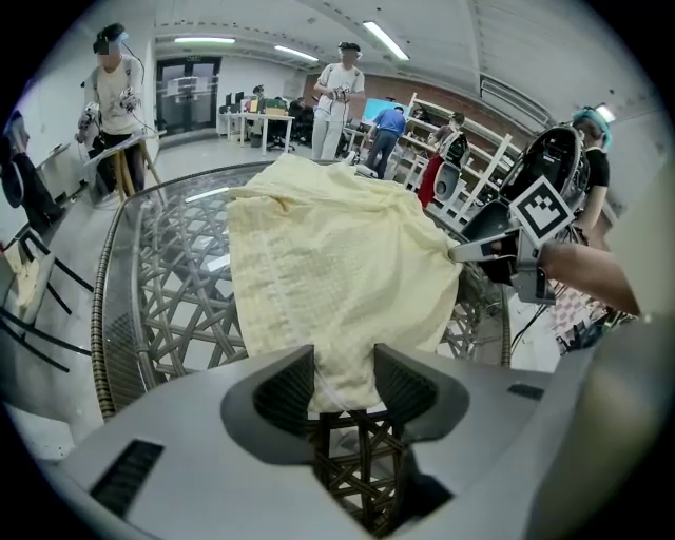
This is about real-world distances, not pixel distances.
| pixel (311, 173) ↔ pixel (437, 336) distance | 38.7 cm |
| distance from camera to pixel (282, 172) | 31.0 cm |
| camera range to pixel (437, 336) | 13.2 cm |
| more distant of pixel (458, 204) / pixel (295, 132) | pixel (295, 132) |
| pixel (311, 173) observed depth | 33.7 cm |
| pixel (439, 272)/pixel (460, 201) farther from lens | pixel (460, 201) |
